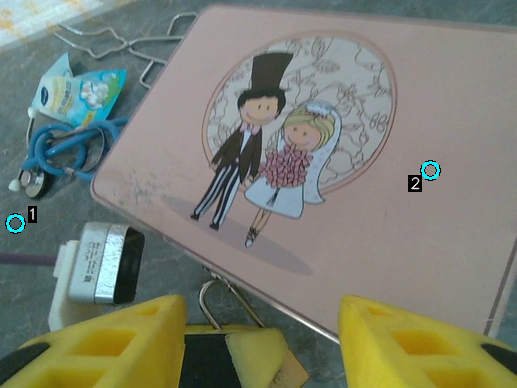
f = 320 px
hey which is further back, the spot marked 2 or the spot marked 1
The spot marked 1 is deeper.
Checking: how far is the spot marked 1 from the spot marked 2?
I'd say 43.2 centimeters.
